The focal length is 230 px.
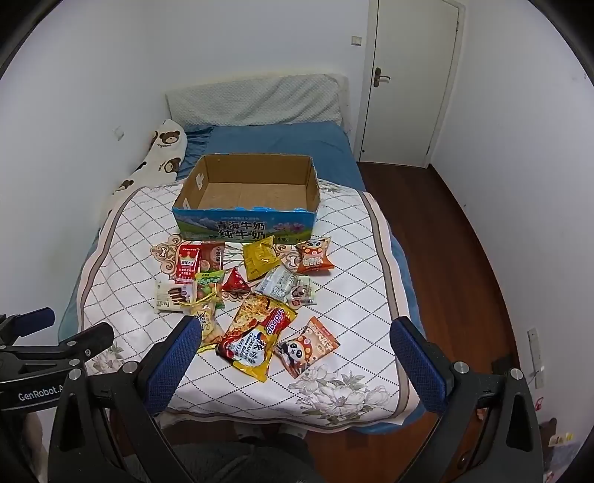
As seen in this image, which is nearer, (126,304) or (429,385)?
(429,385)

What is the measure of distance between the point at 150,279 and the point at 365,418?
0.56 meters

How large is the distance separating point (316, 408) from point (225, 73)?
2056 millimetres

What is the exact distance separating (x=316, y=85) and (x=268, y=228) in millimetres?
1570

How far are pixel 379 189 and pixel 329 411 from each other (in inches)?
72.36

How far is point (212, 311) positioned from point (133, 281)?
0.767ft

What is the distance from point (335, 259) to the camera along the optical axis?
51.9cm

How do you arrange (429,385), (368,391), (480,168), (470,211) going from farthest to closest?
(470,211)
(480,168)
(368,391)
(429,385)

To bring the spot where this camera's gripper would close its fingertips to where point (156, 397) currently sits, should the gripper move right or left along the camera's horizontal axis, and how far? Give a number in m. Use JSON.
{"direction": "left", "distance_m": 0.057}

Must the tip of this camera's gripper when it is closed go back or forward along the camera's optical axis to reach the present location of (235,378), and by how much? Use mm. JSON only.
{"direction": "forward", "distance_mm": 236}

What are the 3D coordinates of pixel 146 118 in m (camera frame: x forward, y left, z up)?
(1.233, 1.119, 0.984)

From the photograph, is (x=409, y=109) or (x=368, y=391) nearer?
(x=368, y=391)

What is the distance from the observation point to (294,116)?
1.65m

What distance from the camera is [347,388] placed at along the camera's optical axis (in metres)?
0.35

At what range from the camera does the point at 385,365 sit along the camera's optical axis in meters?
0.38

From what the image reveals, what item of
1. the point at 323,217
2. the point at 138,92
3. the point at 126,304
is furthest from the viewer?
the point at 138,92

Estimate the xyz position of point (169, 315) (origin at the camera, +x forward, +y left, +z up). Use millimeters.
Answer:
(435, 277, -143)

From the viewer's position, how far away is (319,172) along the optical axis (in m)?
1.27

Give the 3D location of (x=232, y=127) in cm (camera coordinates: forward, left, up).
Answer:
(163.9, 52.2, 100.5)

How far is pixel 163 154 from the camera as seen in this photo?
1.30 m

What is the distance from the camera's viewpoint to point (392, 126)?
177.2 centimetres

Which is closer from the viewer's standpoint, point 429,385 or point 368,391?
point 429,385

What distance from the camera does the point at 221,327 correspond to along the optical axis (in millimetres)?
436

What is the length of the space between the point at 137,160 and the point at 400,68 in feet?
7.04

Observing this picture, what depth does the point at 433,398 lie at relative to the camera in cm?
6.5

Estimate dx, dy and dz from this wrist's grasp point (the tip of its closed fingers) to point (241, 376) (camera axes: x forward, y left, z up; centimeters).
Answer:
(24.0, 10.3, -19.6)

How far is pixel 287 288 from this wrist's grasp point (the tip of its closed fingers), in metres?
0.35
